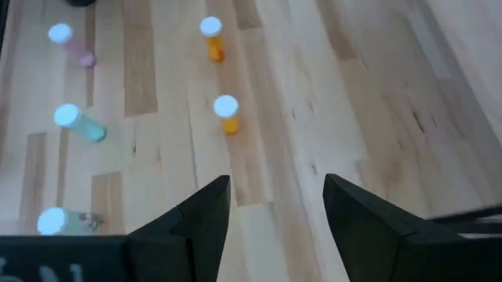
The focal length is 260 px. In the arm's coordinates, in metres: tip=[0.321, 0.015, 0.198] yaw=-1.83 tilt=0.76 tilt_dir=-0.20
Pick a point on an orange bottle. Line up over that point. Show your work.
Orange bottle: at (225, 103)
Going straight down, the gripper lands at: (273, 226)
Gap right in the picture: about -0.052 m
Gap up in the picture: about 0.125 m
Picture right, in the arm's axes = (cos(yaw), sin(yaw)) = (cos(-1.83), sin(-1.83)) = (-0.256, -0.967)
Picture up, in the arm's axes = (-sin(yaw), cos(yaw)) = (0.967, -0.256)
Move = gap right * picture right + gap up * picture up = -0.052 * (-0.256, -0.967) + 0.125 * (0.967, -0.256) = (0.134, 0.018) m
Goal = tip + move = (0.321, 0.015) + (0.134, 0.018) = (0.455, 0.033) m
Length of the move = sqrt(0.134^2 + 0.018^2) = 0.135 m
Lined up to begin with (within 0.02 m)? 0.135 >= 0.02, so no
